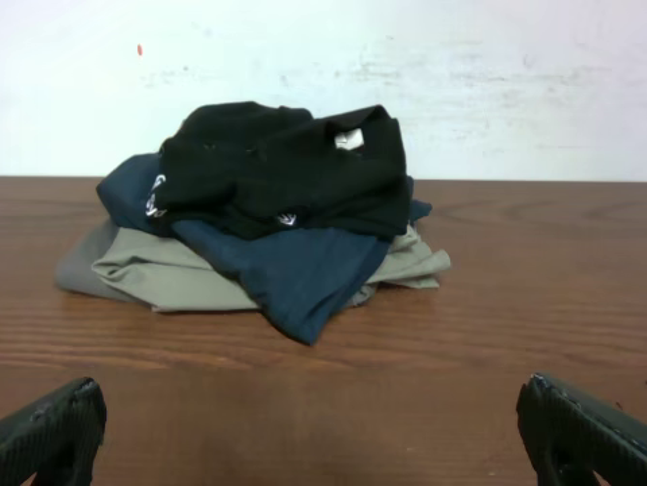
### For this image, is the camera closer to pixel (316, 196) or not, when compared with pixel (631, 151)?
yes

### pixel (221, 266) or pixel (147, 66) nearer to camera
pixel (221, 266)

### What's the range from the camera to pixel (302, 358) (millimetres)? Just the number.
330

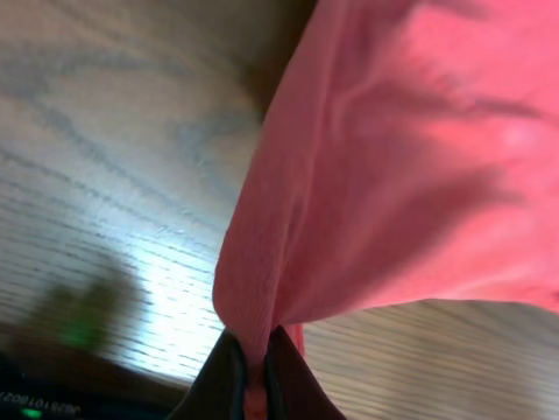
### For this image, is the camera closer to pixel (199, 394) or not, when compared with pixel (556, 103)?
yes

### What's the range from the camera to pixel (132, 357) (millimetres)? Just the number.
234

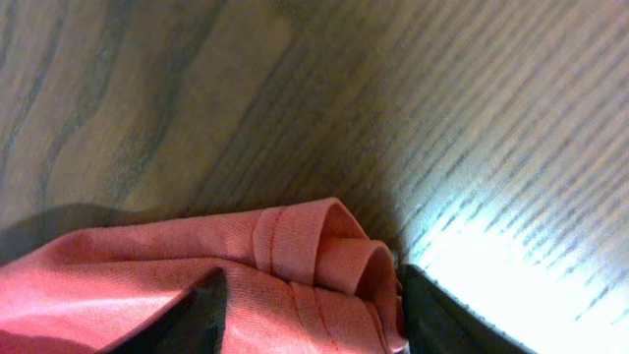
### What's the range from the camera to pixel (402, 293) (millimetres)? Just the number.
92

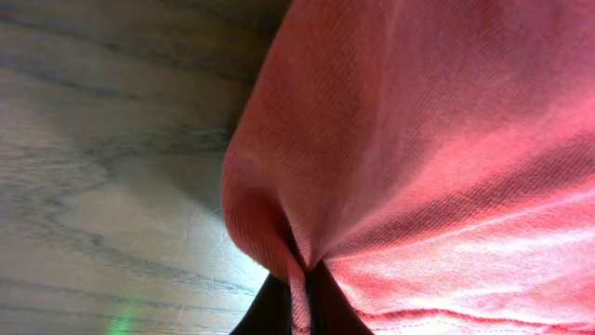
### What's the range from the camera to pixel (138, 241) (millimetres)? Just the number.
85

